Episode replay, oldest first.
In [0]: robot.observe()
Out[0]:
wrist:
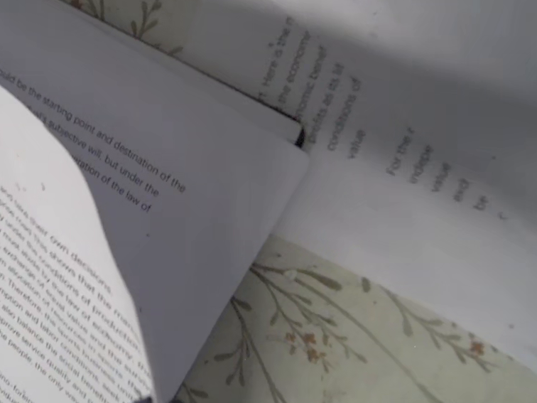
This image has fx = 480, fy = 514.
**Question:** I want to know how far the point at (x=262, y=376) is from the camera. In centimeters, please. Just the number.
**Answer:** 18.0

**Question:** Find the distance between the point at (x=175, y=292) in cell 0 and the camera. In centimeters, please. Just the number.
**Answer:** 16.9

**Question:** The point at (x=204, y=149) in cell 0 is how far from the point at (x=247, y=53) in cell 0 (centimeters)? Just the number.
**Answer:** 3.2

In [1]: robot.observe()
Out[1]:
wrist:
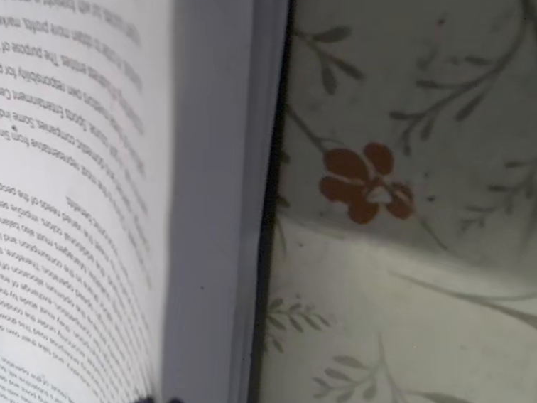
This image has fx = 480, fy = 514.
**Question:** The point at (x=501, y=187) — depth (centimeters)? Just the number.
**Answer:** 10.2

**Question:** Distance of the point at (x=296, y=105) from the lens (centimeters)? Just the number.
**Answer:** 10.5

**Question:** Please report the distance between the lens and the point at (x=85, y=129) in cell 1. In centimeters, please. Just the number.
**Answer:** 11.8

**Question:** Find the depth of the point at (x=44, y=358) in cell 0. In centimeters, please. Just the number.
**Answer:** 17.8

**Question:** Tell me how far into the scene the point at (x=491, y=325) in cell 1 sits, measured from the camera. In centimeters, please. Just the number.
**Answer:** 11.6

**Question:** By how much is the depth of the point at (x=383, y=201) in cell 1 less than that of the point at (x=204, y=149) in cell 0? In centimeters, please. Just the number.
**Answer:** 4.6

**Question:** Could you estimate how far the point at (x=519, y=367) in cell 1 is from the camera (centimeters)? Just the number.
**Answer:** 11.9

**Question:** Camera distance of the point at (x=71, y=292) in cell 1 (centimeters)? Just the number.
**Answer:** 15.1

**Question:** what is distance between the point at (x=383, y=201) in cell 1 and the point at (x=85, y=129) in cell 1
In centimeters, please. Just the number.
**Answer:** 7.3

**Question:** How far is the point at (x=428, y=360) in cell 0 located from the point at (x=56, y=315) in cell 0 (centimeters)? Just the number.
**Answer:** 12.8

